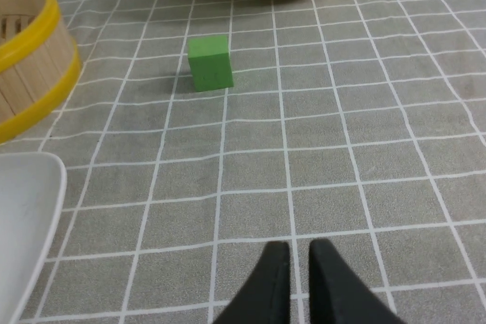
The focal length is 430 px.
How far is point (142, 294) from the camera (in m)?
0.249
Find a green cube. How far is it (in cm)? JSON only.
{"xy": [208, 48], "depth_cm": 38.6}
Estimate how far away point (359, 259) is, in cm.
25.7
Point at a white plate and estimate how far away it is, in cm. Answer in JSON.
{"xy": [16, 182], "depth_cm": 30.2}
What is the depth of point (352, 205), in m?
0.288
